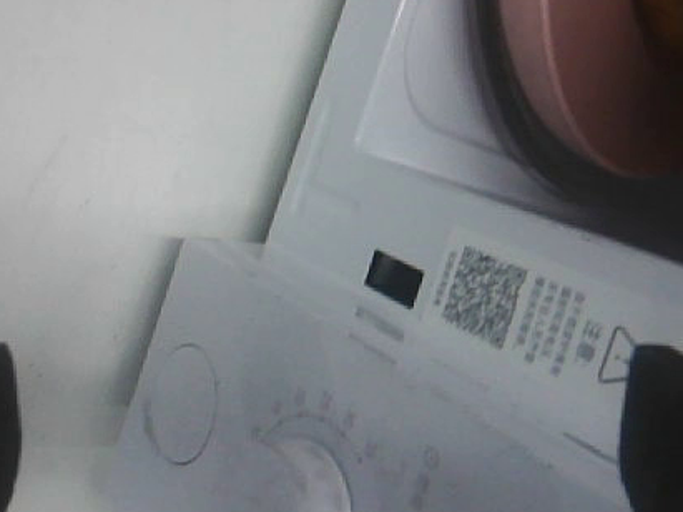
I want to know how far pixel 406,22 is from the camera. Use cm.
about 27.4 centimeters

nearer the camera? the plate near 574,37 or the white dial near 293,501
the white dial

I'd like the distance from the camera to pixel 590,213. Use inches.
about 15.2 inches

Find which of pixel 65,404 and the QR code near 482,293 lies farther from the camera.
pixel 65,404

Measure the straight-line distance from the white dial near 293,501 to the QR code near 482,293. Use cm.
about 6.7 centimeters

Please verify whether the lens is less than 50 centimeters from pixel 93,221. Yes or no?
yes

